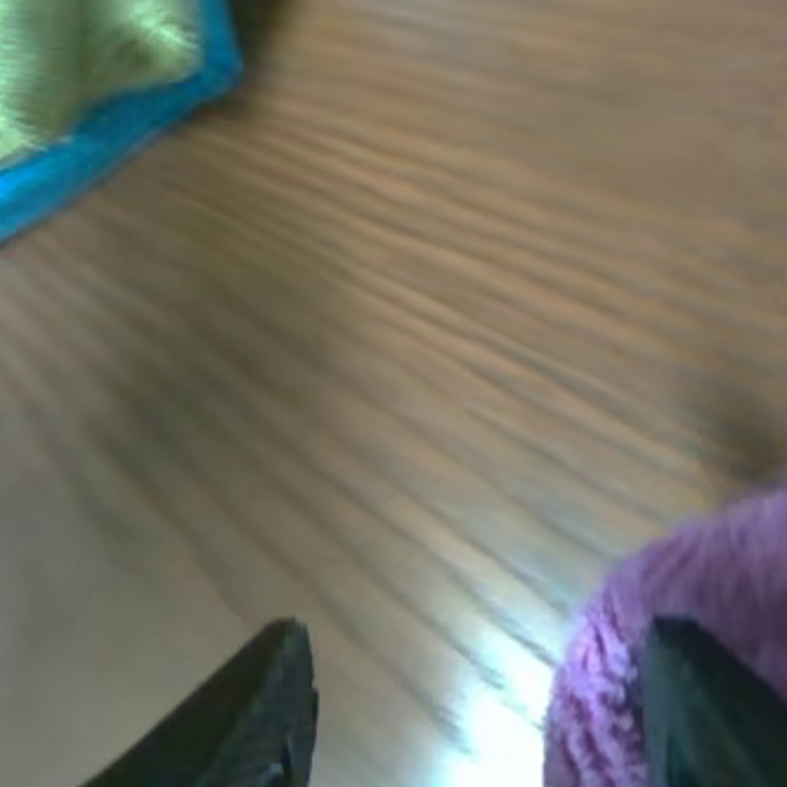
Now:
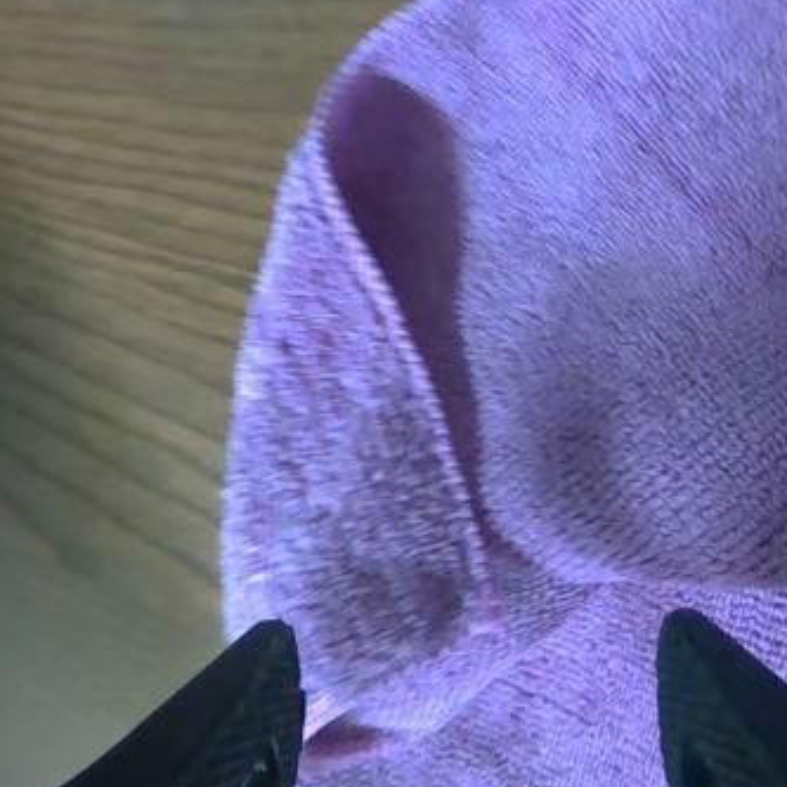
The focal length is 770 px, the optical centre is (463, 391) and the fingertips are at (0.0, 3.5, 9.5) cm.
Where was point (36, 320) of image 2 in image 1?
[301, 369]
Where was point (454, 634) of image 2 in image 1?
out of view
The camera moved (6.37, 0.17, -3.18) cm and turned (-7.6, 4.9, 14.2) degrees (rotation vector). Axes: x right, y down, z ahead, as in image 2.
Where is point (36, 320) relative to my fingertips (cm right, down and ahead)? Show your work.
In image 1: (301, 369)
Lens distortion: small
Corrected for the turn = (301, 369) rotated by (7.6, -4.9, -14.2) degrees = (216, 315)
Parallax in x = 216 - 36 = 180 px
Pixels from centre = 216 - 463 = -247 px
Depth = (focal length · move right - pixels from centre · move ahead) / parallax = (770 · 6.37 - (-247) · (-3.18)) / 180 = (4904.9 - 785.46) / 180 = 4119.44 / 180 = 22.9 cm
Right of the camera = (x - centre x) · depth / focal length = (36 - 463) · 22.9 / 770 = -12.7 cm
Down from the camera = (y - centre y) · depth / focal length = (320 - 391) · 22.9 / 770 = -2.1 cm
Offset = (right, down, depth) - fingertips = (-12.7, -2.1, 22.9) - (0.0, 3.5, 9.5) = (-12.7, -5.6, 13.4) cm
Would closing now pinch that exact spot? no
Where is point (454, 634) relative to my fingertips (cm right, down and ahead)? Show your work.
In image 1: out of view, so can't triangulate
Estimated depth ≈ 14.0 cm
Right of the camera = (x - centre x) · depth / focal length = (454 - 463) · 14.0 / 770 = -0.2 cm
Down from the camera = (y - centre y) · depth / focal length = (634 - 391) · 14.0 / 770 = 4.4 cm
Offset = (right, down, depth) - fingertips = (-0.2, 4.4, 14.0) - (0.0, 3.5, 9.5) = (-0.2, 0.9, 4.5) cm
Would closing now pinch that exact spot? no
